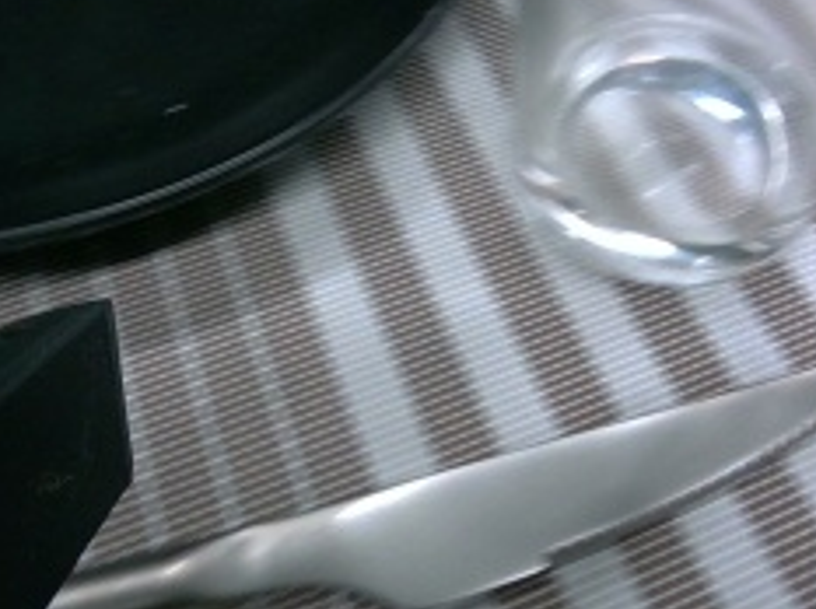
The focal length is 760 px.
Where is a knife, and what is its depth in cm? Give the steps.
Location: (509, 509)
Opposite edges: (451, 471), (484, 593)
Size in the image = √((484 − 451)² + (593 − 471)²) = 126 px
True size ≈ 2.0 cm
Depth = focal length × true size ÷ size in the image = 760 × 2.0 ÷ 126 = 12.1 cm
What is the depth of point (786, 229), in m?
0.156
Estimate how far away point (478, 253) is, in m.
0.155
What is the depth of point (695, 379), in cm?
14.1
